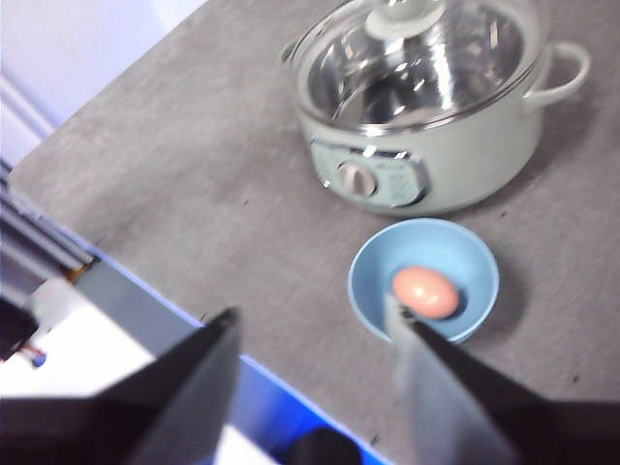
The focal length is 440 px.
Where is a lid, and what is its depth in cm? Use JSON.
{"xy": [384, 67], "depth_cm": 51.2}
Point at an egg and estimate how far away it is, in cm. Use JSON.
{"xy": [422, 290], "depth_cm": 37.4}
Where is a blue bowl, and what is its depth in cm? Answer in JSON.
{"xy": [440, 246], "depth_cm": 40.4}
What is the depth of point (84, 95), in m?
1.435
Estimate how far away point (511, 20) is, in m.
0.415
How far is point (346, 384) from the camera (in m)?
0.385
